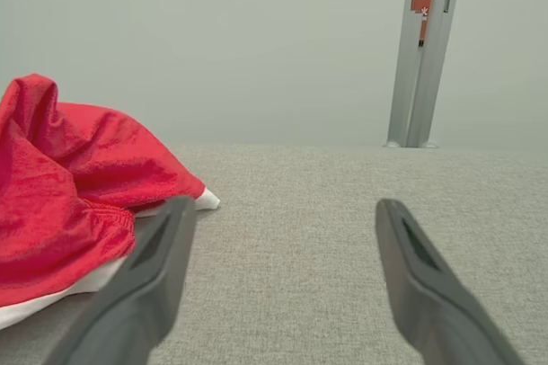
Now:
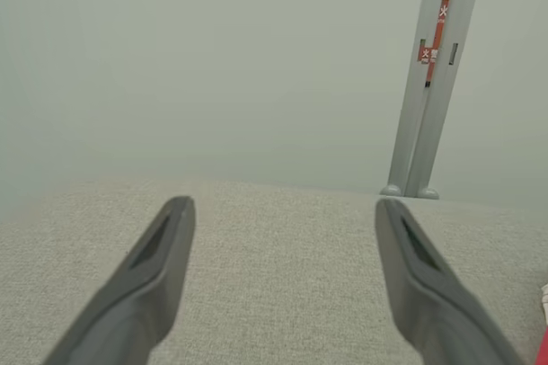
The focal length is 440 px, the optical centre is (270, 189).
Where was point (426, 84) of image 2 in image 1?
[420, 42]
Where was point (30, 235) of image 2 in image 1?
hidden
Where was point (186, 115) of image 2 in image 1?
[179, 84]
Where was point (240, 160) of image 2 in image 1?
[237, 126]
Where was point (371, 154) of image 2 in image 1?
[369, 111]
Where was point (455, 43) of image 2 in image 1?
out of view
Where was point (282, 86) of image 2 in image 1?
[274, 47]
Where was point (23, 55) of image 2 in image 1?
[11, 33]
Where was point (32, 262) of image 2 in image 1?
hidden
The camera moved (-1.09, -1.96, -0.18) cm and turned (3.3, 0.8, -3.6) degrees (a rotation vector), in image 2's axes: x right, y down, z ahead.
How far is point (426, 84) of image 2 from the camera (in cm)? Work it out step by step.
In image 1: (420, 42)
Lens distortion: small
With the camera's turn undone = (420, 42) rotated by (-3.3, -0.8, 3.6) degrees = (419, 80)
Shift in x = 419 - 426 = -7 px, too small to triangulate
Estimated depth ≈ 74.0 cm
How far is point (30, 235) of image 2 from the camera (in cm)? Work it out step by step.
In image 1: hidden, so can't triangulate
Estimated depth ≈ 39.3 cm
